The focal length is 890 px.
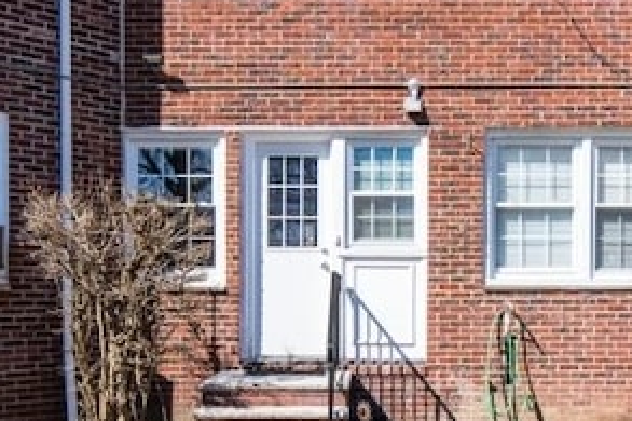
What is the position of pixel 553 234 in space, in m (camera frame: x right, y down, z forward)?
(2.41, 0.24, 9.03)

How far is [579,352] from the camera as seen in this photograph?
8.83 meters

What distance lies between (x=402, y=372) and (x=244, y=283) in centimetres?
181

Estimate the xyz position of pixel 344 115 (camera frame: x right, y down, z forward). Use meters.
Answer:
(0.28, -0.95, 8.97)

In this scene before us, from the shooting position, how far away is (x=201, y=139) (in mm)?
9103

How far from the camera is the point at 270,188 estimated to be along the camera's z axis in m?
9.10

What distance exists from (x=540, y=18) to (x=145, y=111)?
13.4ft

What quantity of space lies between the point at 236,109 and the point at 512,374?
3.82m

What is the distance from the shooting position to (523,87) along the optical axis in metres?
8.96

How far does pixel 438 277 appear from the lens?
887 cm

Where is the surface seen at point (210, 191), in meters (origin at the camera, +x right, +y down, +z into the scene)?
(-1.08, -0.19, 9.12)

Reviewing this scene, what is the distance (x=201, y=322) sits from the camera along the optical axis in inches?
352

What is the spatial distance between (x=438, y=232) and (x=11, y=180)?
4.12 meters

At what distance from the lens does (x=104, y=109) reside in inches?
354

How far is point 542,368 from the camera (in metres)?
8.81

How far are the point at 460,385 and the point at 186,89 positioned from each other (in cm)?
404

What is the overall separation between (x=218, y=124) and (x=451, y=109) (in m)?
2.34

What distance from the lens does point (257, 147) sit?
9.10 m
